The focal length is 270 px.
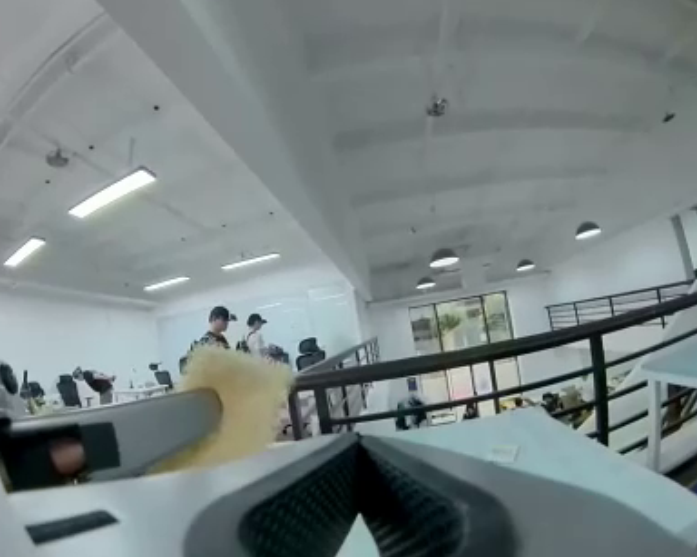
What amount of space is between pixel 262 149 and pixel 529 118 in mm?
3643

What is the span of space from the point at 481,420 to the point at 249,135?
158.0 cm

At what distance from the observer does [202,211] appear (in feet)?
13.417

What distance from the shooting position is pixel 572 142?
3.429 metres

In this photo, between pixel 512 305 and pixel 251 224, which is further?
pixel 512 305

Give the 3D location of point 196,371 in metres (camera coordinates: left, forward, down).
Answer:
(0.082, 0.133, 0.048)

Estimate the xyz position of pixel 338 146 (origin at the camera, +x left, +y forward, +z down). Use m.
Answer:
(0.139, 3.373, -1.694)

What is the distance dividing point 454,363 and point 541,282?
257.22 inches

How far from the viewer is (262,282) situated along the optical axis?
5599 millimetres

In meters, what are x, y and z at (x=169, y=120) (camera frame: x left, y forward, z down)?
(1.837, 2.402, -1.649)

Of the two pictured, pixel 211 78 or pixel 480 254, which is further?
pixel 480 254

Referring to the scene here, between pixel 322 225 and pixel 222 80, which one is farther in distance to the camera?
pixel 322 225

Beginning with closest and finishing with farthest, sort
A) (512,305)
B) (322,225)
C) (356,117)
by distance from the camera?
1. (322,225)
2. (356,117)
3. (512,305)

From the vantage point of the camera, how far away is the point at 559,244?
5525 millimetres

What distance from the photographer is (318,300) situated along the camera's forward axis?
17.746ft

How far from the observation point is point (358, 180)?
13.472ft

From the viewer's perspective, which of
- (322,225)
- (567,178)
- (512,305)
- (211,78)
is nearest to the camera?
(211,78)

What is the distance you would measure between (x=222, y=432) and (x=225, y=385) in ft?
0.095

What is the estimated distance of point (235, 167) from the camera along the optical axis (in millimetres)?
3394

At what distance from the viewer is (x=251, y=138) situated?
1.236m

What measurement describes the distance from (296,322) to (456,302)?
3613 mm

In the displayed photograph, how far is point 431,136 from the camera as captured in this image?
11.075 ft

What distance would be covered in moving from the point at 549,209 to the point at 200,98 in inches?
269.14
